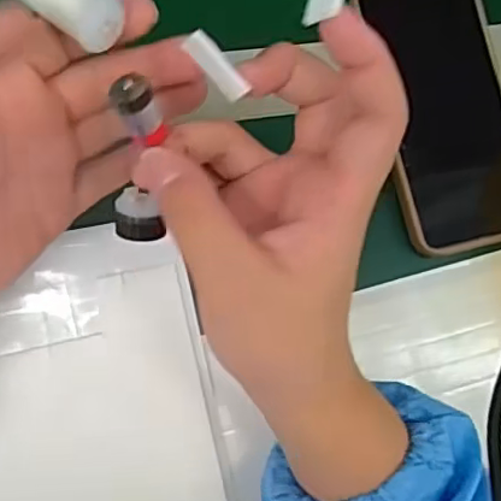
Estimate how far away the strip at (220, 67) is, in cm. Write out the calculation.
Edges: (191, 33), (241, 100)
Actual span ≈ 3.2 cm
Apparent span = sqrt((241 - 191)^2 + (100 - 33)^2) = 84 px
Focal length ≈ 690 px
Depth = focal length * actual span / apparent span = 690 * 3.2 / 84 = 26.3 cm
